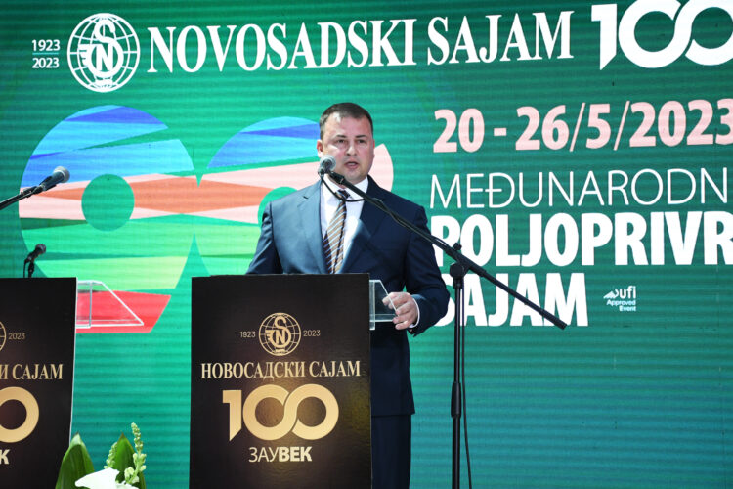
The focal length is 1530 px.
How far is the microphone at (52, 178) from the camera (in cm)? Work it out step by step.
Opposite edges: (38, 186), (69, 172)
Physical size parallel to the image plane ≈ 10.2 cm
Size in the image = √((69 − 38)² + (186 − 172)²) = 34 px
Depth = focal length × physical size / size in the image = 1530 × 10.2 / 34 = 459.0 cm
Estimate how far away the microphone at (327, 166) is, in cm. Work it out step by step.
Opposite edges: (326, 154), (326, 174)
Physical size parallel to the image plane ≈ 5.9 cm
Size in the image = 174 − 154 = 20 px
Depth = focal length × physical size / size in the image = 1530 × 5.9 / 20 = 451.4 cm
